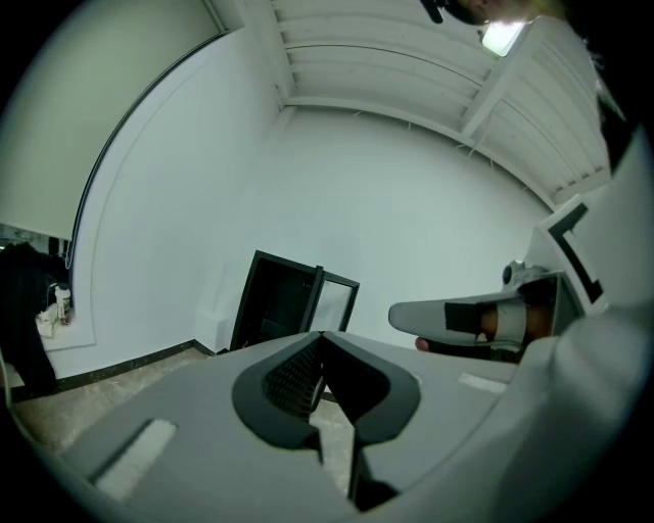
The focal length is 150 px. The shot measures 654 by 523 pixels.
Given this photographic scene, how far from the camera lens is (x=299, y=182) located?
1211 millimetres

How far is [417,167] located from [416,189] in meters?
0.252

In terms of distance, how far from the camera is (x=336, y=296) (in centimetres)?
106.3

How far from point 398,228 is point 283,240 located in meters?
0.883

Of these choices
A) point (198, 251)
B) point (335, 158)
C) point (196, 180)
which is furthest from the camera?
point (335, 158)

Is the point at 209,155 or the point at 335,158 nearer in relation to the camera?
the point at 209,155

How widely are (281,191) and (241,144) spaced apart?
0.547m

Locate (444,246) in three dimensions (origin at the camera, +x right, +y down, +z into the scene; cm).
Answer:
(93.5, -9.9, 104.7)

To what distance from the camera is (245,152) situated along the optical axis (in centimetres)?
110.5

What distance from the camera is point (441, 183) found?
110.5 cm

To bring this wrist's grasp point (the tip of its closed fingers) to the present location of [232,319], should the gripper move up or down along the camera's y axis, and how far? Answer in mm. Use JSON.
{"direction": "down", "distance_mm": 448}

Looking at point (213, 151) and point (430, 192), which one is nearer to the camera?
point (213, 151)

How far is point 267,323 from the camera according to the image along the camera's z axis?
1018 millimetres

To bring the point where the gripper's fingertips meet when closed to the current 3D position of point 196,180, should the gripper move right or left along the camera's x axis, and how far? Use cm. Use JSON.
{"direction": "left", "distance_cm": 86.9}

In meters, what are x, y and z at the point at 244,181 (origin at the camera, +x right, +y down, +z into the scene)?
(-0.753, -0.722, 1.242)

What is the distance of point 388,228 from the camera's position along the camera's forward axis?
1103 mm

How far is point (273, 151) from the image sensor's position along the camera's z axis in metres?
1.285

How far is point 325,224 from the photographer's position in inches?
45.29

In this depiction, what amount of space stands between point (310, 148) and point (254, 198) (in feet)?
2.258

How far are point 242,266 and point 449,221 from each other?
1.746m

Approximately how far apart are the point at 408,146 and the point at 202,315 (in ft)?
7.863

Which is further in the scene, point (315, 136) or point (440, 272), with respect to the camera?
point (315, 136)

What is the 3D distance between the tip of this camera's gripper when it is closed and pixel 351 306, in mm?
873

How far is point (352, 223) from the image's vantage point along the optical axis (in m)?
1.132

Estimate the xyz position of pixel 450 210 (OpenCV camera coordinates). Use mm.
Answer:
(1055, -411, 1073)

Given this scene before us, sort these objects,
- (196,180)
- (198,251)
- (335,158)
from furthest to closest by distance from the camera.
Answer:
(335,158), (198,251), (196,180)

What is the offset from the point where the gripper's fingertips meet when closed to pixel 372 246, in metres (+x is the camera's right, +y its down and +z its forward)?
(0.331, -0.145, 0.988)
